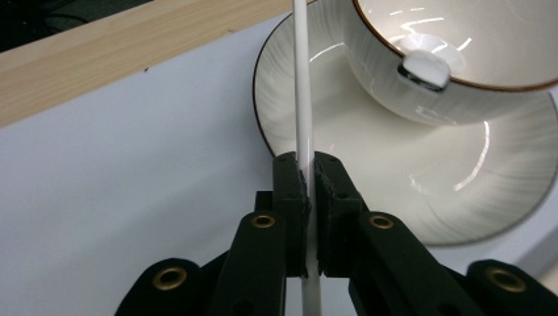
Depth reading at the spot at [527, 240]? 16.5 cm
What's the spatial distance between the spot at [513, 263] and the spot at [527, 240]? 1.8 cm
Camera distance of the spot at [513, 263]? 15.9 cm
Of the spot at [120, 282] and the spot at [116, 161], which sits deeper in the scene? the spot at [116, 161]
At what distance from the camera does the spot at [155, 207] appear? 16.6 cm
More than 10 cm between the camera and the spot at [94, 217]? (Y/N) Y
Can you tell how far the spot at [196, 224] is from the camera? 16.3 cm
